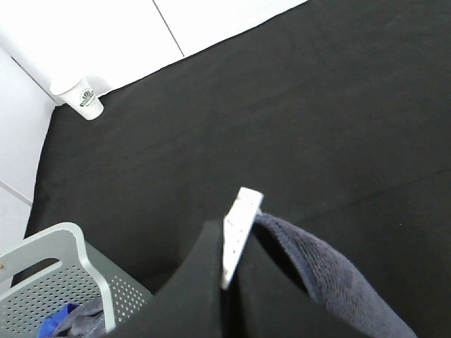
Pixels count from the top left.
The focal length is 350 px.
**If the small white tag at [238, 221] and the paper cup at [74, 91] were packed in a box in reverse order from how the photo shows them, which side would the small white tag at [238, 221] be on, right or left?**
left

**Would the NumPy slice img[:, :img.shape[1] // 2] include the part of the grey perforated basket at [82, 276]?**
yes

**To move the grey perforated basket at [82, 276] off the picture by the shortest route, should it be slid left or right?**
left

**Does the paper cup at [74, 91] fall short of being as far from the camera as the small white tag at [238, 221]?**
no

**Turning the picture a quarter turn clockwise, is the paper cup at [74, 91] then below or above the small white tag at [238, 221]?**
above

